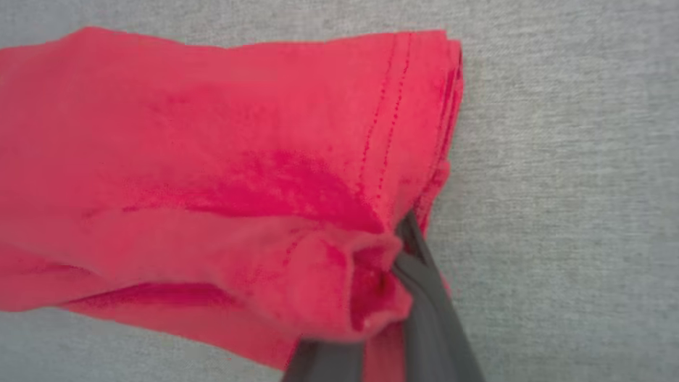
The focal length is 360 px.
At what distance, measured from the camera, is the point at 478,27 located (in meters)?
0.119

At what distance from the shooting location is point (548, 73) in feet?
0.365

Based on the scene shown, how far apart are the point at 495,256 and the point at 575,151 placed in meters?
0.044

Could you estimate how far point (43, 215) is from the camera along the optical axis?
0.171 m

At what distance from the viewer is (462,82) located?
0.387 feet

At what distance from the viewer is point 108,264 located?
15.4cm

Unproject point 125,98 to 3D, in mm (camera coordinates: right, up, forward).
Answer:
(-87, 38, 149)

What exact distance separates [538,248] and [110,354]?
19.7cm

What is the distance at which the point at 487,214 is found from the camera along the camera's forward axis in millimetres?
119

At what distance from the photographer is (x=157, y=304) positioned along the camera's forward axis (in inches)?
6.24

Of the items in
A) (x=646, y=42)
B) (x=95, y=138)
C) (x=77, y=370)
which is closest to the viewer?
(x=646, y=42)

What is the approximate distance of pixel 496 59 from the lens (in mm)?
117

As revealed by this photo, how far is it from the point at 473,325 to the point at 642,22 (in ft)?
0.378

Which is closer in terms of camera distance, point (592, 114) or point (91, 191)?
point (592, 114)

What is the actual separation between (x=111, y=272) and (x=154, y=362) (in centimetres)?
4.9

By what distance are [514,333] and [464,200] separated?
4.8cm

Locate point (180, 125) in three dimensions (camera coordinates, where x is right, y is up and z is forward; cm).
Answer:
(-6.1, 2.5, 14.0)

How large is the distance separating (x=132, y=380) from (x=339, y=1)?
19.5cm

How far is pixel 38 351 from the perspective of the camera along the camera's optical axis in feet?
0.651

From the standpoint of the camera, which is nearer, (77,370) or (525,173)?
(525,173)

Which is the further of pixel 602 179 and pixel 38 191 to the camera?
pixel 38 191

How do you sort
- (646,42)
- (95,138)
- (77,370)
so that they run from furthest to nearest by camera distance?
(77,370)
(95,138)
(646,42)

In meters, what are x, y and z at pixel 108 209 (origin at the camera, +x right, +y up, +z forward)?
(-0.099, -0.008, 0.159)
